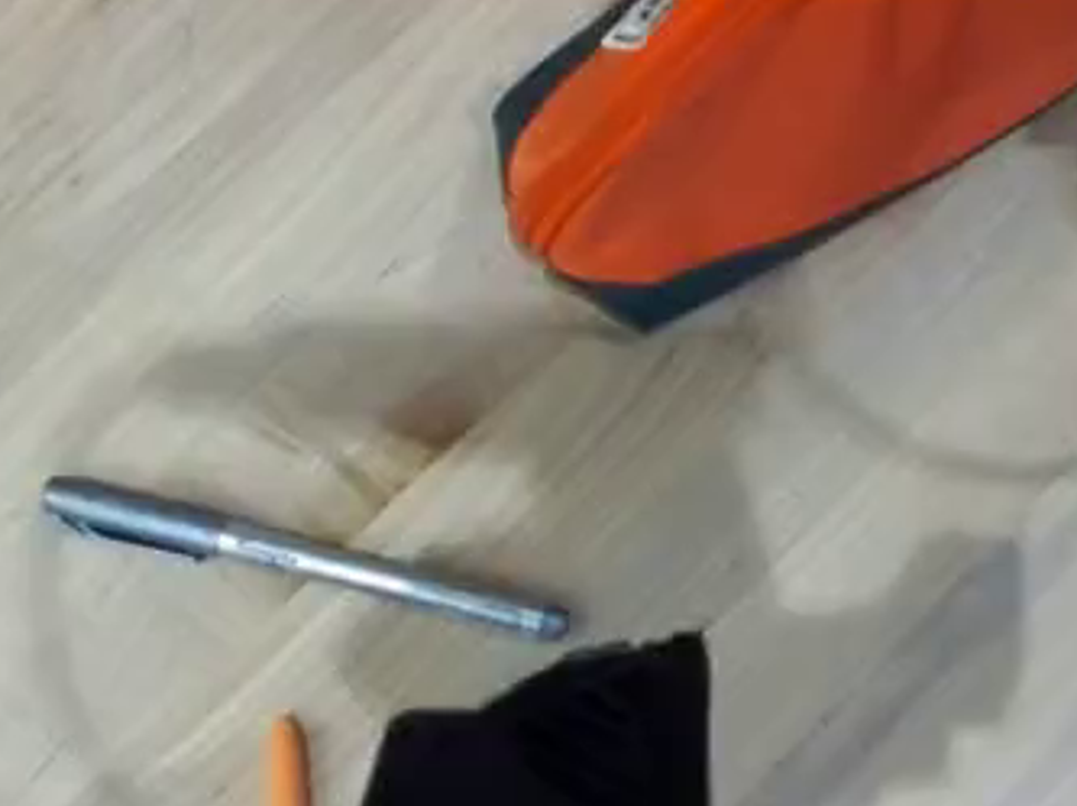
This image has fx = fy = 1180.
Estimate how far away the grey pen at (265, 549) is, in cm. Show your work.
True span ≈ 14.3 cm
Opposite edges: (42, 495), (570, 623)
Apparent span = sqrt((570 - 42)^2 + (623 - 495)^2) = 543 px
Distance from the camera = focal length * true span / apparent span = 1180 * 14.3 / 543 = 31.1 cm
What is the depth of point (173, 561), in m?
0.325
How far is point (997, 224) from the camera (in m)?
0.368
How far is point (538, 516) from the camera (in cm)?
34.5
